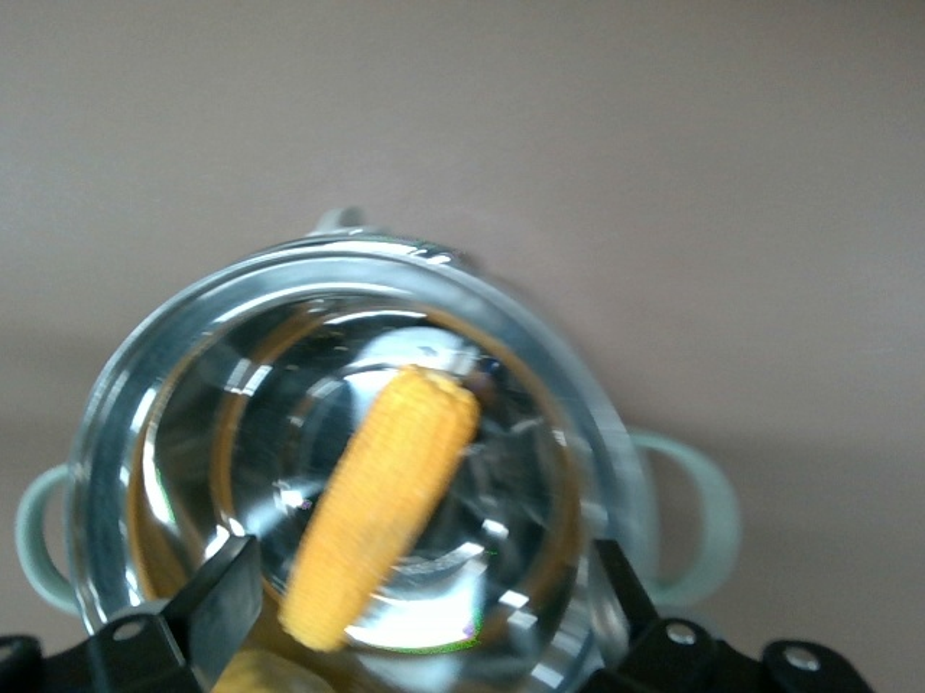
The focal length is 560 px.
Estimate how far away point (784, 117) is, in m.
0.320
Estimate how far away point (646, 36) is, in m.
0.326
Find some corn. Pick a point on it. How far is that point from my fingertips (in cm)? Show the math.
Where the fingertips would meet: pixel (429, 552), depth ≈ 16.4 cm
Corn: pixel (396, 468), depth ≈ 25.1 cm
Ahead = object depth - fingertip depth = 25.1 - 16.4 = 8.7 cm
Right of the fingertips ≈ -2.0 cm
Down from the fingertips ≈ -0.6 cm
Distance = √(ahead² + right² + down²) = √(8.7² + (-2.0)² + (-0.6)²) = 8.9 cm
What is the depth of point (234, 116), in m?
0.355
